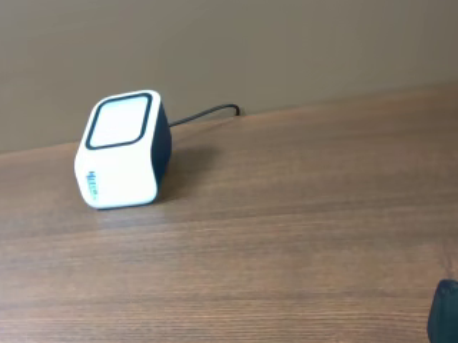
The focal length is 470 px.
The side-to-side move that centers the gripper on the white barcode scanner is 8.7 centimetres to the left.
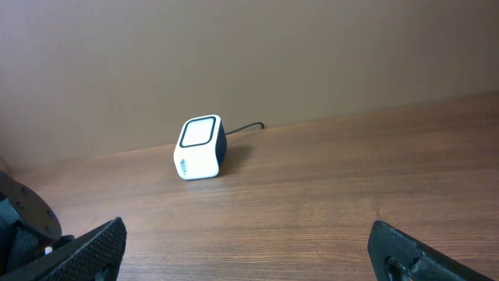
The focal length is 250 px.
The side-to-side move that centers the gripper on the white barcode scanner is 9.2 centimetres to the left.
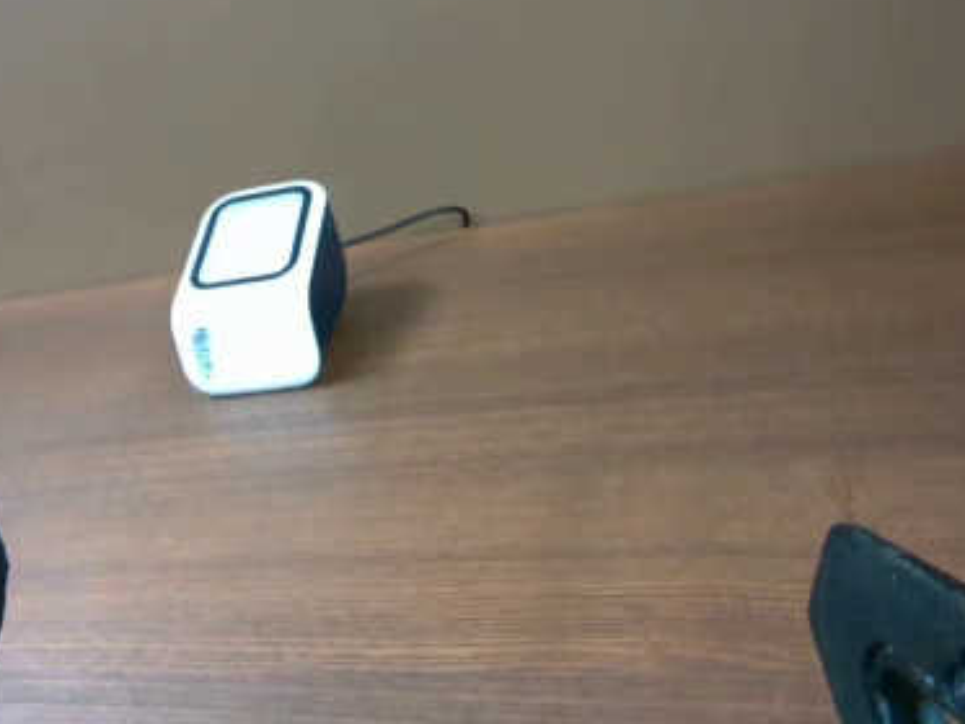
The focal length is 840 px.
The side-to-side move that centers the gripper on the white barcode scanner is 8.7 centimetres to the left.
